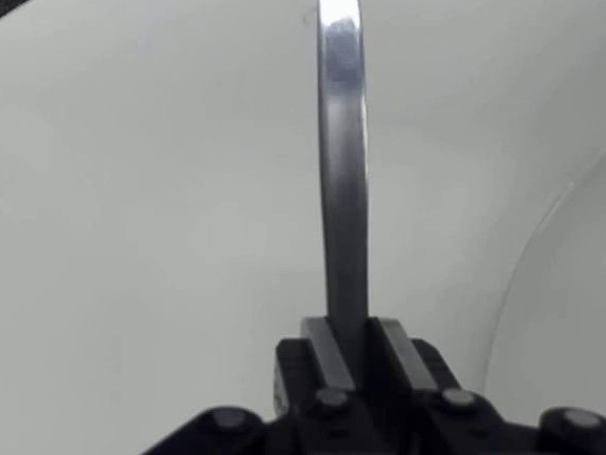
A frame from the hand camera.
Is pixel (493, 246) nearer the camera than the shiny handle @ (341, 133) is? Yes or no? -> no
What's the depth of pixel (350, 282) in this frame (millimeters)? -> That's 174 mm.
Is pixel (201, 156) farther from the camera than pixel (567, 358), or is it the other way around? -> Pixel (201, 156) sits farther back.
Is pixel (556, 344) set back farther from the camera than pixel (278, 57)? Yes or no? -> no
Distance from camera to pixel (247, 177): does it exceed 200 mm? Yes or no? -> yes
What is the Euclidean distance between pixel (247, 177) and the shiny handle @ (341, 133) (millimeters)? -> approx 95 mm
